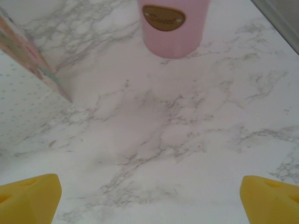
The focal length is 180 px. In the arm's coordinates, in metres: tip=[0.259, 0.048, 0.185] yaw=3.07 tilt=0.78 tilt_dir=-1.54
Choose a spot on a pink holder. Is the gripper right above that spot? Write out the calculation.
Pink holder: at (173, 23)
Spot straight below the gripper: (164, 181)
Gap right in the image ≈ 0.019 m
Gap up in the image ≈ 0.191 m
Image right, in the arm's axes = (cos(yaw), sin(yaw)) = (cos(3.07), sin(3.07)) = (-0.997, 0.072)
Image up, in the arm's axes = (-sin(yaw), cos(yaw)) = (-0.072, -0.997)
Move = gap right * image right + gap up * image up = 0.019 * (-0.997, 0.072) + 0.191 * (-0.072, -0.997) = (-0.033, -0.189) m
Target = tip + move = (0.259, 0.048) + (-0.033, -0.189) = (0.226, -0.141) m
Distance to move = sqrt((-0.033)^2 + (-0.189)^2) = 0.192 m
Lined up (within 0.02 m)? 0.192 >= 0.02, so no
